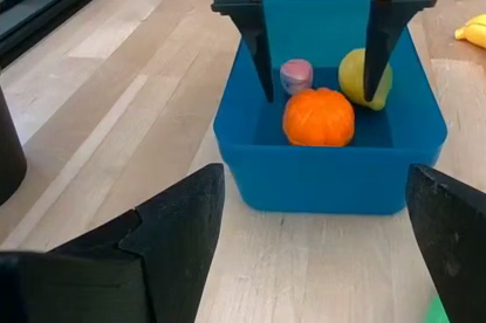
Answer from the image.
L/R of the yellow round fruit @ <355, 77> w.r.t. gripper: right
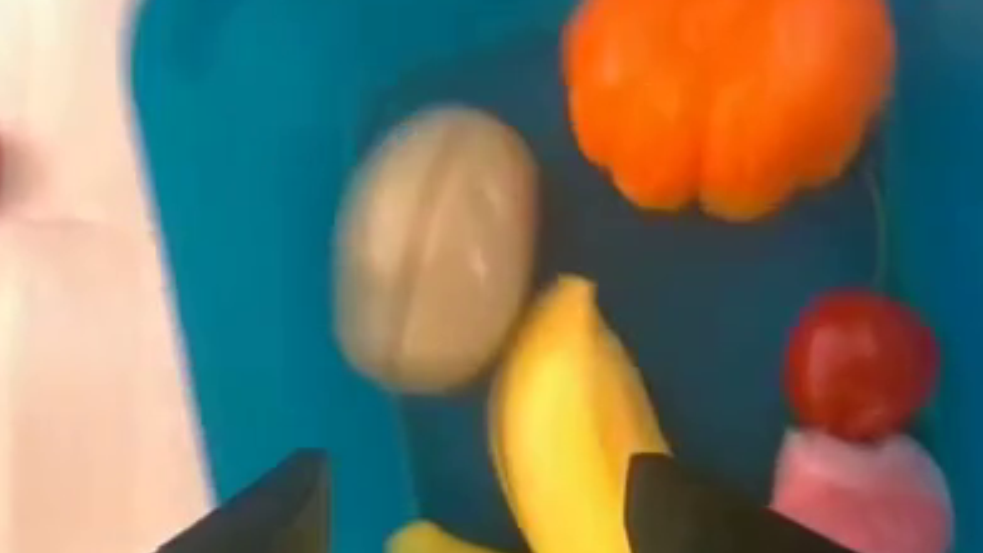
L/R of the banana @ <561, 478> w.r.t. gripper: right
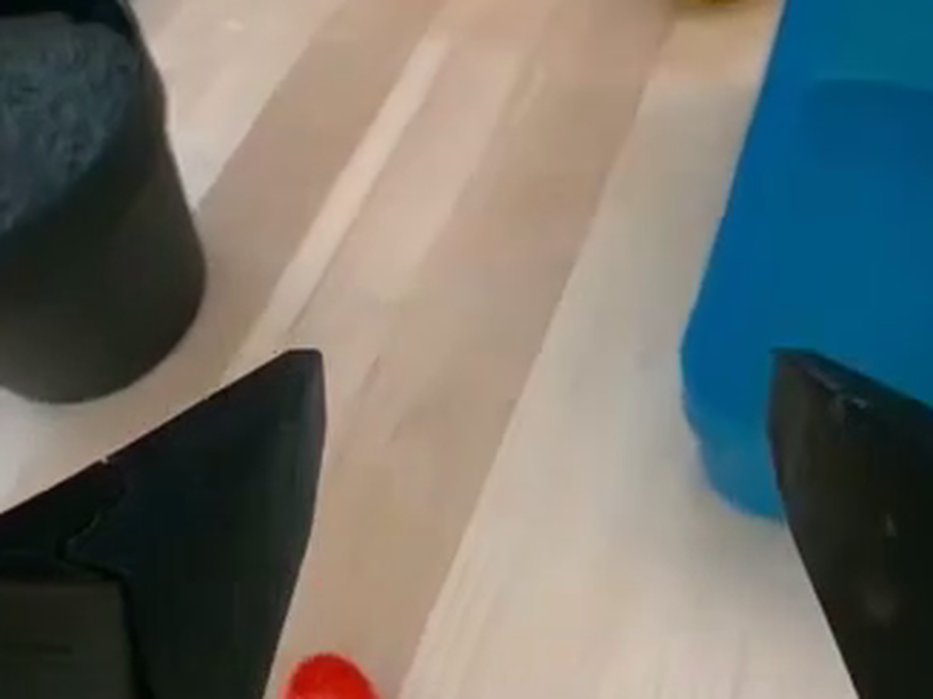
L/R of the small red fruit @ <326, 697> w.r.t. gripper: left
